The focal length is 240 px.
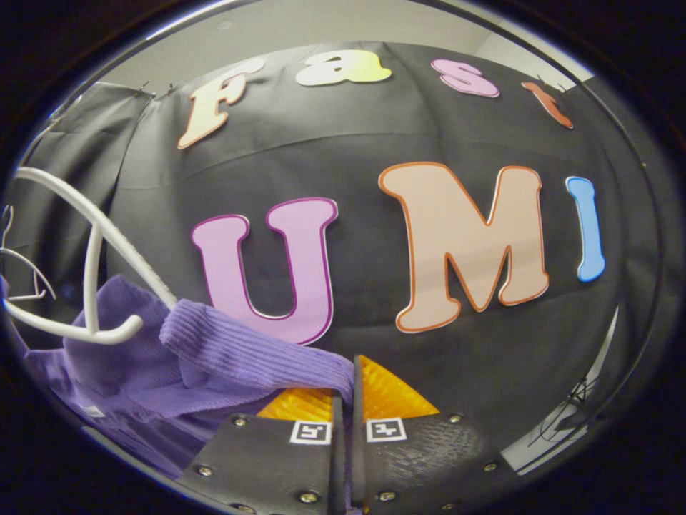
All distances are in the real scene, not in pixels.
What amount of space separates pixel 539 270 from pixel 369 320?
347 millimetres

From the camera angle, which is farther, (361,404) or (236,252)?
(236,252)

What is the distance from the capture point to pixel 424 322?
0.34 m

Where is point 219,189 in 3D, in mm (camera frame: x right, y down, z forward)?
(-242, -152, 386)

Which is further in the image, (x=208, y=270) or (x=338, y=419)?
(x=208, y=270)

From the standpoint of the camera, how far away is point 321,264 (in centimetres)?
35.8

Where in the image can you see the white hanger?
(91,267)

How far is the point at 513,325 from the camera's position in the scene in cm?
32.6

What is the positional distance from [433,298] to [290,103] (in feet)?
1.74

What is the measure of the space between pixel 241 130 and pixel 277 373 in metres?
0.51

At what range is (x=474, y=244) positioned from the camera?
32.4 centimetres

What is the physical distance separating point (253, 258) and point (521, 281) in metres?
0.49

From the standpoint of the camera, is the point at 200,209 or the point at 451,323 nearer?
the point at 451,323

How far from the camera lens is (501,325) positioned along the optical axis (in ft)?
1.08

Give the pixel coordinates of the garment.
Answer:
(244, 357)

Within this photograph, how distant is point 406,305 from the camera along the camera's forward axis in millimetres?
343

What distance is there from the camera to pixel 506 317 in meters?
0.33

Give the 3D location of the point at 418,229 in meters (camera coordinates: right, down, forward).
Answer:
(0.113, -0.049, 0.328)

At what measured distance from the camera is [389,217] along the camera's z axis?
1.126 ft
